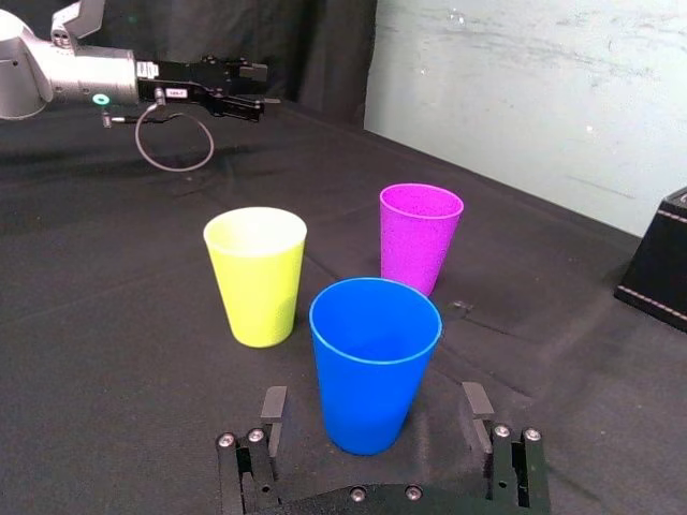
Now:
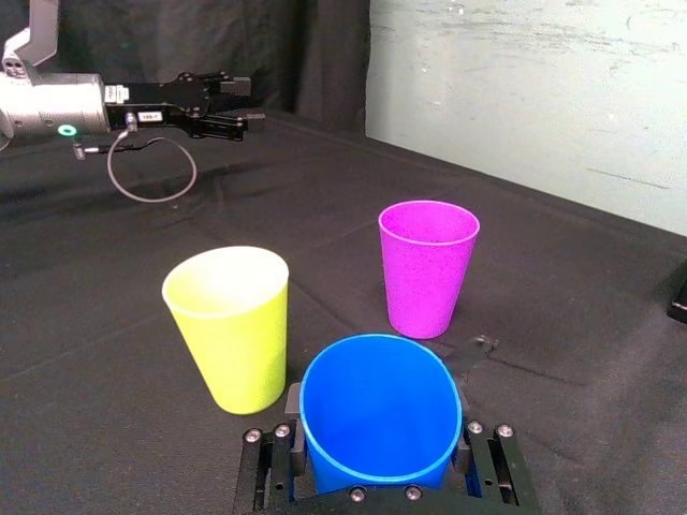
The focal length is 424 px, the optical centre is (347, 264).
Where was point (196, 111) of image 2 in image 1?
[219, 91]
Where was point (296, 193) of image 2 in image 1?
[300, 175]
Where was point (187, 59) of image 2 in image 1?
[200, 42]
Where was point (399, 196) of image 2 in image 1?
[395, 181]
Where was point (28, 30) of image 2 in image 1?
[77, 5]
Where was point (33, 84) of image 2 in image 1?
[76, 54]
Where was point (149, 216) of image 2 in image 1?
[165, 185]
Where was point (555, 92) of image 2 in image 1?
[541, 103]
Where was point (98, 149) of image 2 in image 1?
[124, 119]
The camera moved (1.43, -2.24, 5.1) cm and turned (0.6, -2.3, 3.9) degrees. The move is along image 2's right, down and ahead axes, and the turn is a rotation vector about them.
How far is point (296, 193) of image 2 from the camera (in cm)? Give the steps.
Match in image 1: (300, 175)
Lens distortion: small
With the camera's turn undone = (300, 175) rotated by (-0.6, 2.3, -3.9) degrees = (311, 183)
Disparity in x = 311 - 296 = 15 px
Pixels from centre = 311 - 347 = -36 px
Depth = (focal length × move right - pixels from centre × move ahead) / disparity = (424 × 1.43 - (-36) × 5.1) / 15 = (606.32 - (-183.6)) / 15 = 789.92 / 15 = 52.7 cm
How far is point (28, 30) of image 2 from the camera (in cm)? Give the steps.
Match in image 1: (77, 5)
Lens distortion: small
With the camera's turn undone = (77, 5) rotated by (-0.6, 2.3, -3.9) degrees = (86, 35)
Disparity in x = 86 - 28 = 58 px
Pixels from centre = 86 - 347 = -261 px
Depth = (focal length × move right - pixels from centre × move ahead) / disparity = (424 × 1.43 - (-261) × 5.1) / 58 = (606.32 - (-1331.1)) / 58 = 1937.42 / 58 = 33.4 cm
